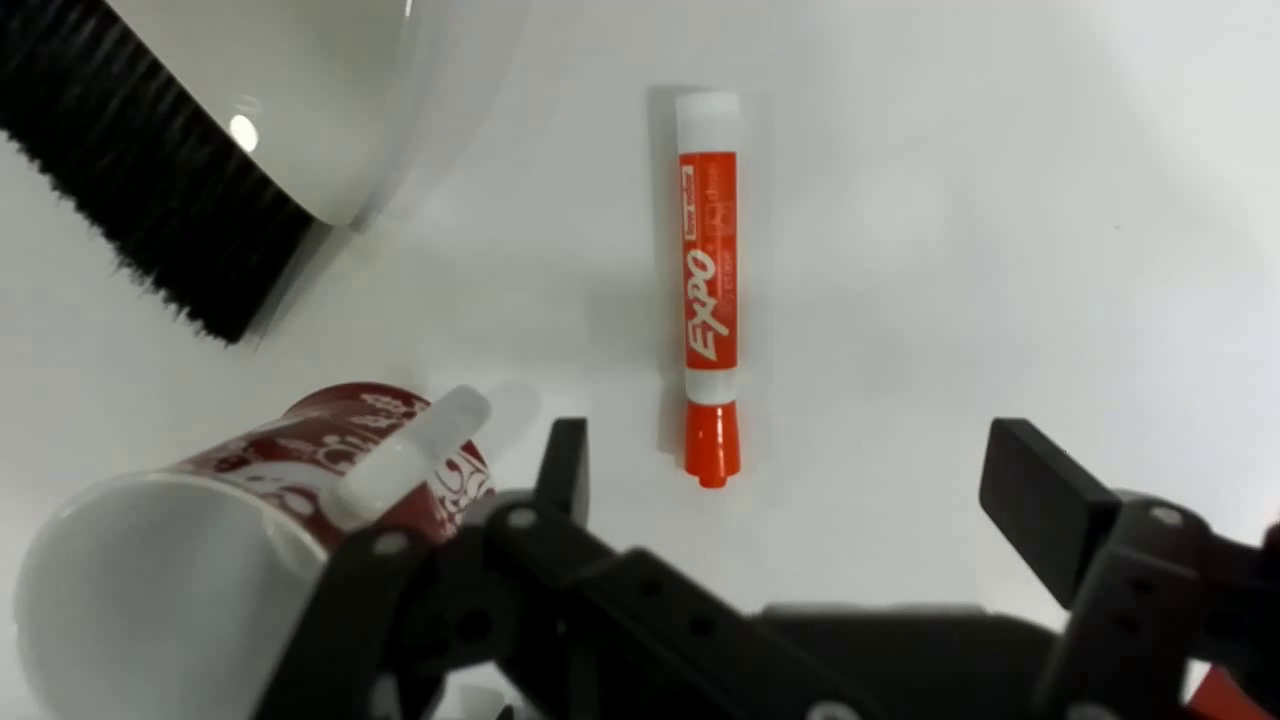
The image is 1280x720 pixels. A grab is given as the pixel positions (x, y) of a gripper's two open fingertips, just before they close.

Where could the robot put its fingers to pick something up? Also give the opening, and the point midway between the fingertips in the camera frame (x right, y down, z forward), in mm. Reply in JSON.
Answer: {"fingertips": [[651, 317], [770, 315]], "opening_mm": 37, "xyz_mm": [20, -14, 227]}

